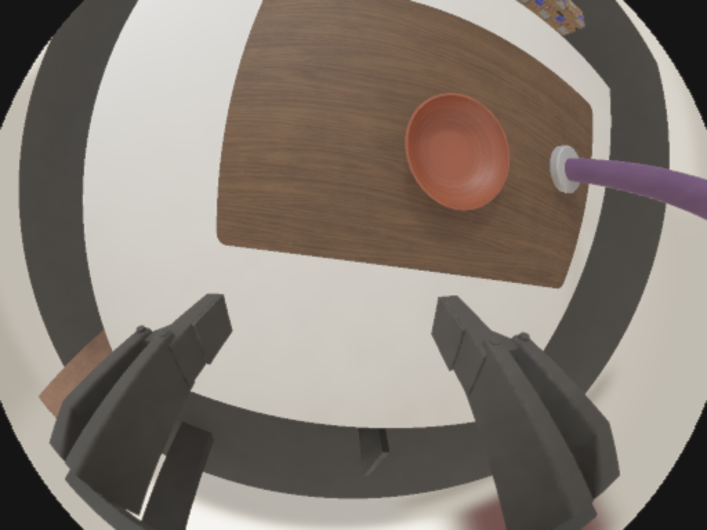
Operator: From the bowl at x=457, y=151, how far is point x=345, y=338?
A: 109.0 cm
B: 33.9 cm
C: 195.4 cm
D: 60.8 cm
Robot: B
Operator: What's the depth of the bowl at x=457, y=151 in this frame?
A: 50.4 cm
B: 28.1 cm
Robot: B
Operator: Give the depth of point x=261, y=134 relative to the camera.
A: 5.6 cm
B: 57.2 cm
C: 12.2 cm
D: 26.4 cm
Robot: D
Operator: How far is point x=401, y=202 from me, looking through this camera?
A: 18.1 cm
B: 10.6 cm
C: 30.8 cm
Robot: C
